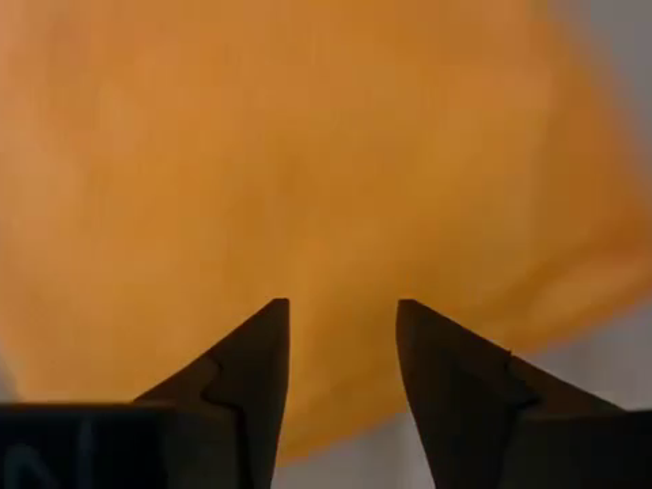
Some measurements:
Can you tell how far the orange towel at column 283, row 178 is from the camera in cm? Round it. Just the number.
13
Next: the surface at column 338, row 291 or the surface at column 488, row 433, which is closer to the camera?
surface at column 488, row 433
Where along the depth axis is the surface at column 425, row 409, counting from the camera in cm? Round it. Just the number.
9
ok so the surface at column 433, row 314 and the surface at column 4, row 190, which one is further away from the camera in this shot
surface at column 4, row 190
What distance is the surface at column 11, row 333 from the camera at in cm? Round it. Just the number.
14
